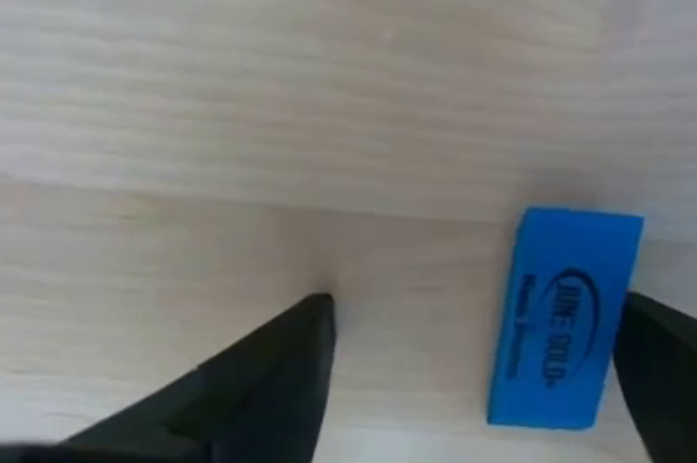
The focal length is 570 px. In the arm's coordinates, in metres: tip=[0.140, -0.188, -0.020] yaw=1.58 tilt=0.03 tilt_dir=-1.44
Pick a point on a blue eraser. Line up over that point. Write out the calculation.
Blue eraser: pixel (575, 244)
Where the gripper would land: (485, 319)
Gap right in the picture ≈ 0.013 m
Gap up in the picture ≈ 0.020 m
Picture right, in the arm's axes = (cos(yaw), sin(yaw)) = (cos(1.58), sin(1.58)) = (-0.009, 1.000)
Picture up, in the arm's axes = (-sin(yaw), cos(yaw)) = (-1.000, -0.009)
Move = gap right · picture right + gap up · picture up = 0.013 · (-0.009, 1.000) + 0.020 · (-1.000, -0.009) = (-0.020, 0.013) m
Target = tip + move = (0.140, -0.188) + (-0.020, 0.013) = (0.120, -0.175) m
Distance to move = √((-0.020)² + 0.013²) = 0.024 m
Lined up already (within 0.02 m)? 0.024 ≥ 0.02, so no
